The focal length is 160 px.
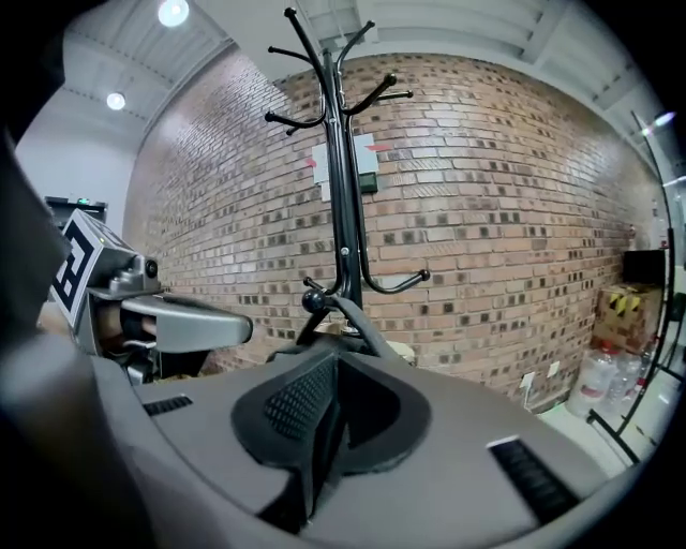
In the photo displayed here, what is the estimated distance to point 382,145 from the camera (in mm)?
600

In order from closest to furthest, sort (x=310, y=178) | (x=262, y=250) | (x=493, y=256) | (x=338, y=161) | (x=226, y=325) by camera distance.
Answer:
(x=226, y=325)
(x=338, y=161)
(x=493, y=256)
(x=310, y=178)
(x=262, y=250)

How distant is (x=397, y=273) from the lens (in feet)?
2.070

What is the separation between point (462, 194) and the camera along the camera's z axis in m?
0.543

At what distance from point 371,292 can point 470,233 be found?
477mm

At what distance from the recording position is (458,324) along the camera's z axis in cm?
57.9

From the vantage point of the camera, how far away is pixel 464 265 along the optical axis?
0.563 metres

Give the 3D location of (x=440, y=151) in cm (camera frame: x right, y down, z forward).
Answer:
(42.0, -53.0, 54.5)

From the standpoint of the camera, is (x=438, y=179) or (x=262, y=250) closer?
(x=438, y=179)

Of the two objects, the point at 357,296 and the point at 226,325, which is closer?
the point at 226,325

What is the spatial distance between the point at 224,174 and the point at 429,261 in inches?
51.04

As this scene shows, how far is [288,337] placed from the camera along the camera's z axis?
78.0cm

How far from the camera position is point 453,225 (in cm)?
56.4

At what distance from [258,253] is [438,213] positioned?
2.828ft

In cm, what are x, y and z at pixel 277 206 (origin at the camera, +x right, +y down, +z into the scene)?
(-33.0, -33.3, 73.7)

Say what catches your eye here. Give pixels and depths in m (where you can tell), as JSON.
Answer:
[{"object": "backpack strap", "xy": [359, 321]}, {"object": "knobbed hook", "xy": [313, 301], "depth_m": 0.137}]

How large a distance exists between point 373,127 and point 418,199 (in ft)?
1.380

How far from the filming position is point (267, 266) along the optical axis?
77.7 centimetres
